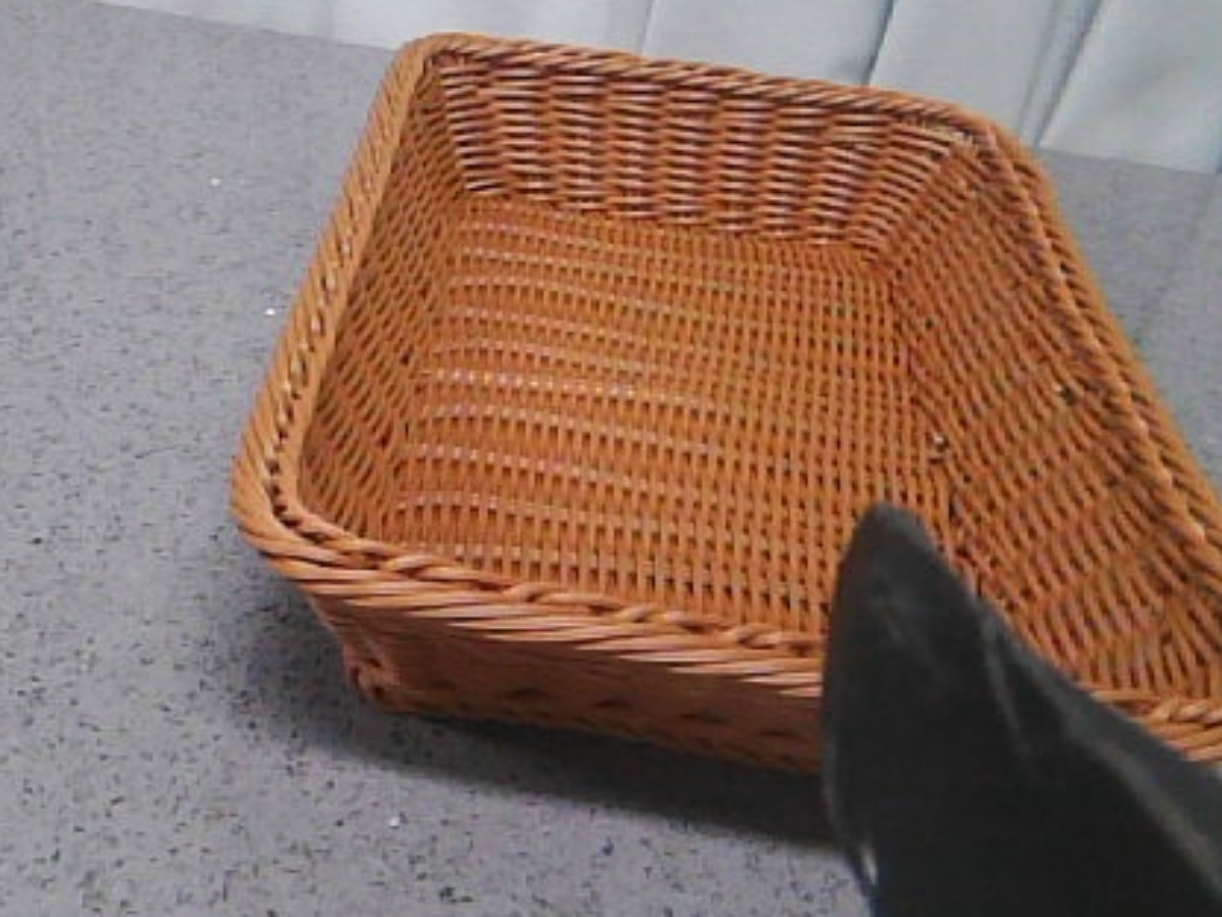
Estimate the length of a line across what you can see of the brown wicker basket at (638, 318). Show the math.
Actual size ≈ 24.2 cm
Edges: (278, 350), (1206, 481)
Size in the image = √((1206 - 278)² + (481 - 350)²) = 937 px
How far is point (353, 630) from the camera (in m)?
0.33
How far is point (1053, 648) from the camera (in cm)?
37.9
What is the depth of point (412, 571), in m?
0.31
